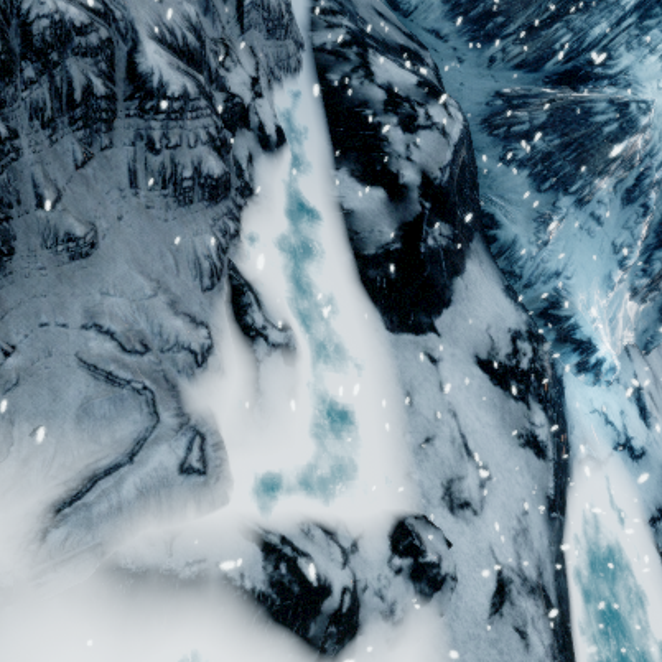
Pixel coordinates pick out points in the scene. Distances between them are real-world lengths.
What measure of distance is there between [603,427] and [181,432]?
428 inches

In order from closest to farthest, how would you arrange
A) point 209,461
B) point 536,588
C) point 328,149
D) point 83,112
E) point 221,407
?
point 83,112 < point 209,461 < point 221,407 < point 536,588 < point 328,149

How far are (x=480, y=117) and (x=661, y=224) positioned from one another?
5895 mm

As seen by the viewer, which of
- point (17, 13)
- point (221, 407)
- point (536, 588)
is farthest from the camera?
point (536, 588)

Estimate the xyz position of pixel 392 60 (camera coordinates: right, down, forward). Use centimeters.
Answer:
(114, -528, 1016)

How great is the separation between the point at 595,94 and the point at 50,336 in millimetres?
12651

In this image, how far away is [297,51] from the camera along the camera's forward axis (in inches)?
348

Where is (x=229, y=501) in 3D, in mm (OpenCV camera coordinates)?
(-1057, 1707, 5346)

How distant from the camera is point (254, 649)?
5.11m

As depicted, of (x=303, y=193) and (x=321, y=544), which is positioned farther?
(x=303, y=193)

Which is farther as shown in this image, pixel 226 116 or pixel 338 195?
pixel 338 195

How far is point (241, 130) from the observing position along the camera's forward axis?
6.90 m

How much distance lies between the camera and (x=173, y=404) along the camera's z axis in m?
5.04

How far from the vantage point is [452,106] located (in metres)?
10.1

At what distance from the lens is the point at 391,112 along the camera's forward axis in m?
9.27

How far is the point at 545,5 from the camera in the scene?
13.0m

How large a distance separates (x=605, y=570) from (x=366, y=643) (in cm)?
706

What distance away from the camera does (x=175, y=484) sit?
15.9 ft

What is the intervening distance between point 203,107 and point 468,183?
6400mm

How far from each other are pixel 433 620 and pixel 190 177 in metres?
6.03

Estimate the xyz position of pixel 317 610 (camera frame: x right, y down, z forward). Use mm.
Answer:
(-186, 2753, 5451)

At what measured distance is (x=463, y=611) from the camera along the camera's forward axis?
23.5 ft

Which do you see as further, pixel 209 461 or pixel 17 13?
pixel 209 461
